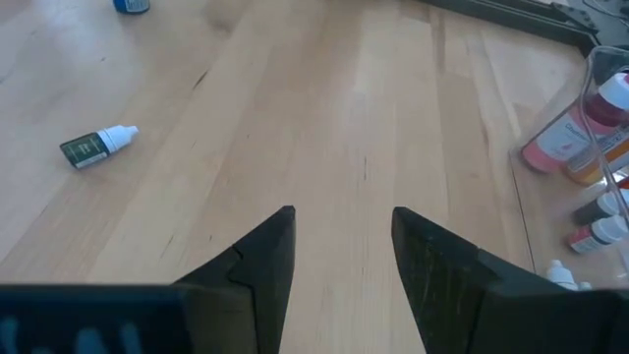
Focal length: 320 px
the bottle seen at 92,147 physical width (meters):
0.018
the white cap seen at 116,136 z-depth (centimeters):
22.5
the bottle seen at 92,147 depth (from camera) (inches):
8.5
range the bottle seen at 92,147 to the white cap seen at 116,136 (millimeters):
16
